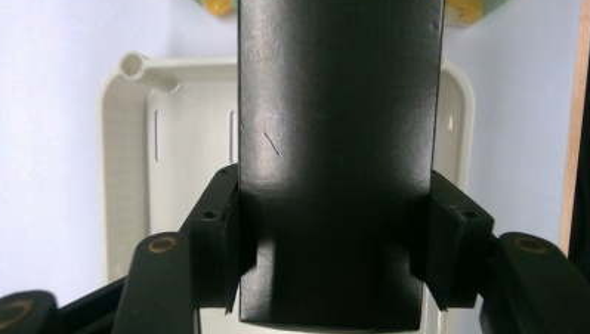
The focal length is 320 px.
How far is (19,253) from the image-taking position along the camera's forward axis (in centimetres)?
25.0

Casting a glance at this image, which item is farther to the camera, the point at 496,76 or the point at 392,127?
the point at 496,76

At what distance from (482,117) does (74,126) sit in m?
0.277

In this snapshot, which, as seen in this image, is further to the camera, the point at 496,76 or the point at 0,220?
the point at 0,220

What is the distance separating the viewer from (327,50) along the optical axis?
7.9 centimetres

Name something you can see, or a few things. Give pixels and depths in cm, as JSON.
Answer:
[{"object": "flat black slab", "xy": [339, 102], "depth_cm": 8.0}]

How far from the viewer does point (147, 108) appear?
8.63 inches

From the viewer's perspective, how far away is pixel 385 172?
0.081m

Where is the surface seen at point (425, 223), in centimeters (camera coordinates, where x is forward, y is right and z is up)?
(8.2, 3.3, -1.5)

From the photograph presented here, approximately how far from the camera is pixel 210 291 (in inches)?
2.95

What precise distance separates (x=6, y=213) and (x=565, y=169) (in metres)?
0.392

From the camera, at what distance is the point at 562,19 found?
0.592 ft

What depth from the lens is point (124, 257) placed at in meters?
0.211

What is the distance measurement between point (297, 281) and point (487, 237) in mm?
46

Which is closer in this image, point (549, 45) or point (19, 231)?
point (549, 45)

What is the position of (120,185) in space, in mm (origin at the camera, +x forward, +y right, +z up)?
(204, -112, -12)

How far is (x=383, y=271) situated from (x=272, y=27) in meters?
0.068

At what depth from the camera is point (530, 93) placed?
0.610 ft
